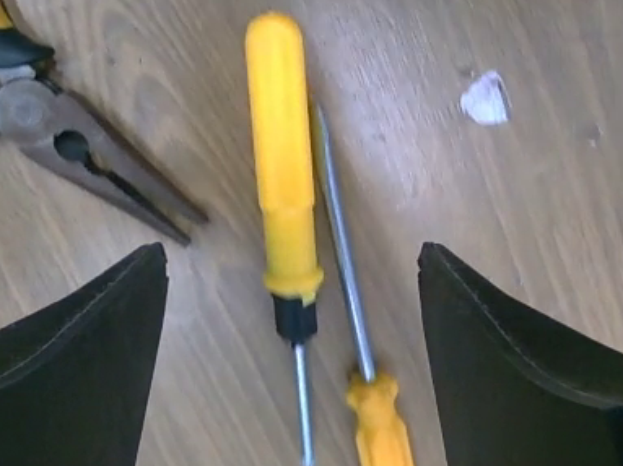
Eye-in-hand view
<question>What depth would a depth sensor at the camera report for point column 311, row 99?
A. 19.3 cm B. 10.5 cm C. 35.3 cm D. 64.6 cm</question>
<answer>A</answer>
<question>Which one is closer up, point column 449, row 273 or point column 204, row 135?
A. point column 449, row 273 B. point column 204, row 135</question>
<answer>A</answer>
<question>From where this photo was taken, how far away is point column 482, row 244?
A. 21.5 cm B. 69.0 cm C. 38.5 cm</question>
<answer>A</answer>
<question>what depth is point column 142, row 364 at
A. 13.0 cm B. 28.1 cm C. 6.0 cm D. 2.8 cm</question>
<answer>A</answer>
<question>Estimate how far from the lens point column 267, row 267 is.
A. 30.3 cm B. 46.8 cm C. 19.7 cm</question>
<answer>C</answer>
